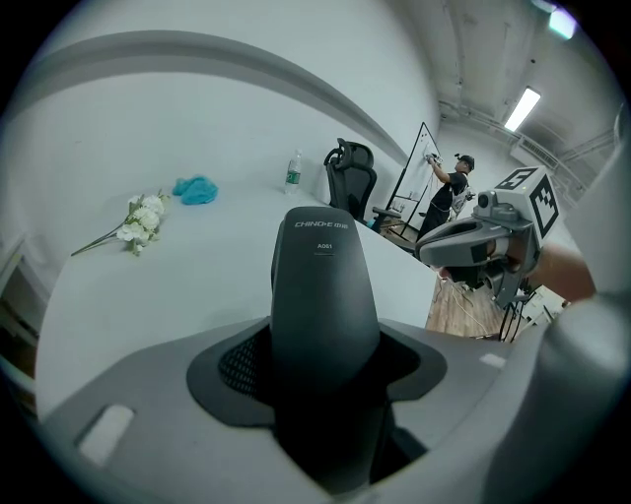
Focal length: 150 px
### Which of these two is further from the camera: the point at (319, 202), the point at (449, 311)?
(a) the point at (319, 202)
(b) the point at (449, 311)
b

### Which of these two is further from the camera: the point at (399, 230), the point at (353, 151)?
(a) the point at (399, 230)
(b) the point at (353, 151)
a

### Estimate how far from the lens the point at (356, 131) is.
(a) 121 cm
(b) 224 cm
a

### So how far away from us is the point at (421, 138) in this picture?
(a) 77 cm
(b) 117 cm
b

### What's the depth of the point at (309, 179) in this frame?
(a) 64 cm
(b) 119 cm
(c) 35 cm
b

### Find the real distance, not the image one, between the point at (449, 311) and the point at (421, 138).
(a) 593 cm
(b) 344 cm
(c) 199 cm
c

